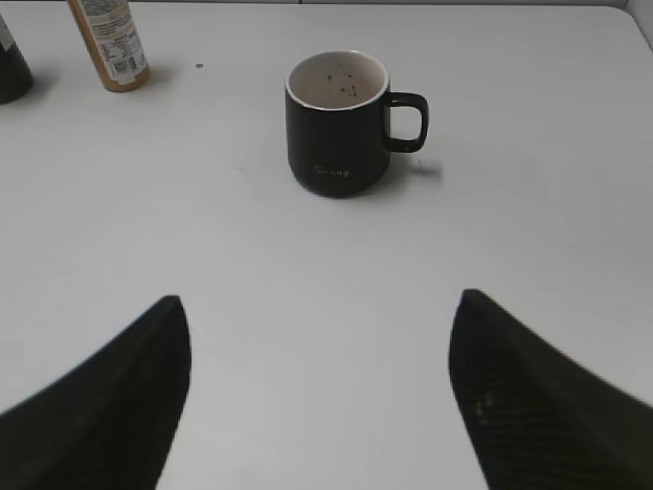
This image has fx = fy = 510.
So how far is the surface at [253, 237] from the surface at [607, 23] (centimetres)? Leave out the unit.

48.1

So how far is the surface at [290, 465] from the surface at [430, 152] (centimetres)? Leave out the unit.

28.5

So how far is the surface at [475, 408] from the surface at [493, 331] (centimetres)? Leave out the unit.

2.0

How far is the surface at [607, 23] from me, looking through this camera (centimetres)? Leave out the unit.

57.8

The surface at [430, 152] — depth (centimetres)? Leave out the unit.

45.8

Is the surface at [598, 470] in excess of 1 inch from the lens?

Yes

